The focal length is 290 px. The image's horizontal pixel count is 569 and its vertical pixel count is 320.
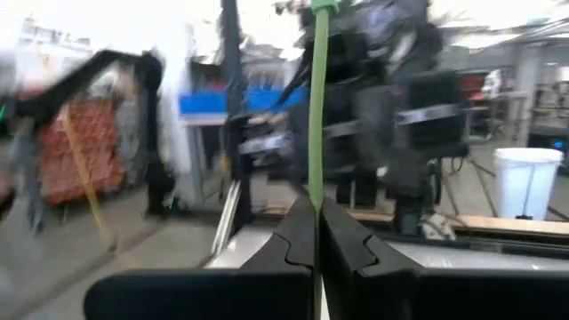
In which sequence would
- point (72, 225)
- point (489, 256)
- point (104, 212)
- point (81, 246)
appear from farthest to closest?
point (104, 212) > point (72, 225) > point (81, 246) > point (489, 256)

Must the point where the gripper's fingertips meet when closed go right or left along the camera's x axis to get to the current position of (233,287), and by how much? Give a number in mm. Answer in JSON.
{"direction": "left", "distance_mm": 17}

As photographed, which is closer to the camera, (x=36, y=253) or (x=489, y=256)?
(x=489, y=256)

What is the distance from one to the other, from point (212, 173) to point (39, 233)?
168.6 cm

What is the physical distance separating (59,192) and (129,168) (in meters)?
0.912

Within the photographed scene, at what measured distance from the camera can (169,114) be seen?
3847 mm

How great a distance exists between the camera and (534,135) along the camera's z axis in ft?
13.315

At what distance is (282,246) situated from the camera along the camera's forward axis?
2.63 inches

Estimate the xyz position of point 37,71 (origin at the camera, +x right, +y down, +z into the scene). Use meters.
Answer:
(-2.544, -0.914, 2.887)

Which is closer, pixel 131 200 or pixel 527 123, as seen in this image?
pixel 131 200

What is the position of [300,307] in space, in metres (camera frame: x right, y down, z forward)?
(0.002, 0.018, 0.036)

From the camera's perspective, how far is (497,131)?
4205 mm

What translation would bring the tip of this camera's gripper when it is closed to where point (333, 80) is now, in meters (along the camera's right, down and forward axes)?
(0.027, -0.085, 0.127)

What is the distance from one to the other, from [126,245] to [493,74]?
16.354ft

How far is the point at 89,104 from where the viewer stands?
11.048ft

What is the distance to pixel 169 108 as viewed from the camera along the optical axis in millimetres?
3846

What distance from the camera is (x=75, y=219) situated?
3023 mm

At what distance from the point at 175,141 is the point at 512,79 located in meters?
4.759

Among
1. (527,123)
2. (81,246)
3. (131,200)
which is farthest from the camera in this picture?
(527,123)

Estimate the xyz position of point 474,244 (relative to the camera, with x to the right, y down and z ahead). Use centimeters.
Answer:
(36.1, 16.0, 55.4)

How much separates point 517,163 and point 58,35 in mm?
4742

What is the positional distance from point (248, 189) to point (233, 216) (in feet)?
0.231

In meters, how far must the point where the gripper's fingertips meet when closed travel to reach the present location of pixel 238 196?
0.569

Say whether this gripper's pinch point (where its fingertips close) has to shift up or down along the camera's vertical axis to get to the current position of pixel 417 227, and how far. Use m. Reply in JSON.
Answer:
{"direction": "down", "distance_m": 0.117}

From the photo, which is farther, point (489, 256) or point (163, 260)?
point (163, 260)

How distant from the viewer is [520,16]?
12.503 feet

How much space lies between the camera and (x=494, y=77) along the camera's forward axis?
4.059 metres
